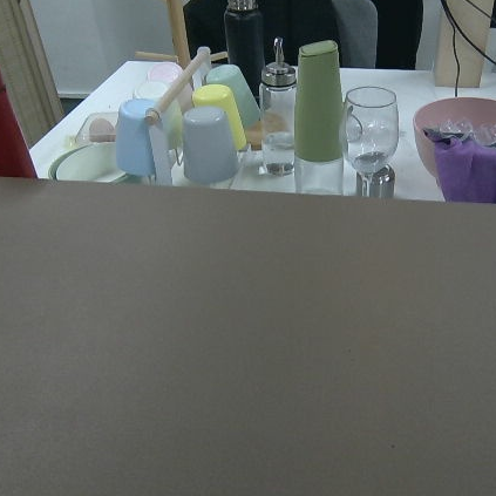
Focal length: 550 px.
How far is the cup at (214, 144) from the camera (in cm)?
70.7
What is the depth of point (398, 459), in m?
0.381
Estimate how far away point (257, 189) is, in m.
0.845
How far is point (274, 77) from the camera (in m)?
0.800
